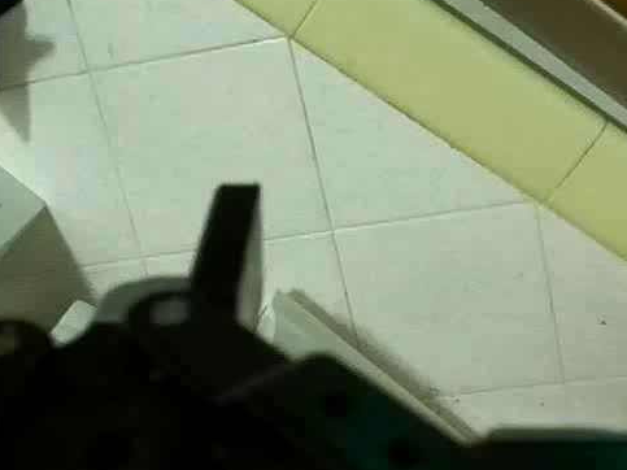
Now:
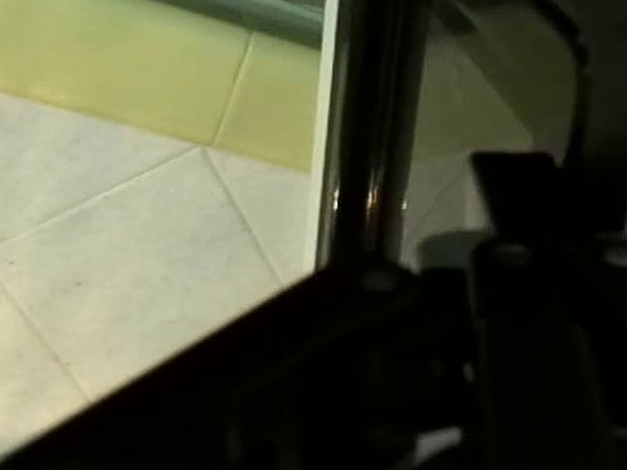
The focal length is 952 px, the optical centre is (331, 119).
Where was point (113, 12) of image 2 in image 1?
out of view
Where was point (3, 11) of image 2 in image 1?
out of view
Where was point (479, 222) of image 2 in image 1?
on the gripper
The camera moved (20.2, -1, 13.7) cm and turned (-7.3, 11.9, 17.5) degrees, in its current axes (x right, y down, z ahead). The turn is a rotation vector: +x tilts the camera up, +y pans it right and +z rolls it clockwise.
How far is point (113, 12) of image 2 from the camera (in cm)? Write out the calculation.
In image 1: out of view, so can't triangulate
Depth ≈ 38.9 cm
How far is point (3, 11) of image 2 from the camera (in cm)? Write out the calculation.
In image 1: out of view, so can't triangulate
Depth ≈ 38.0 cm
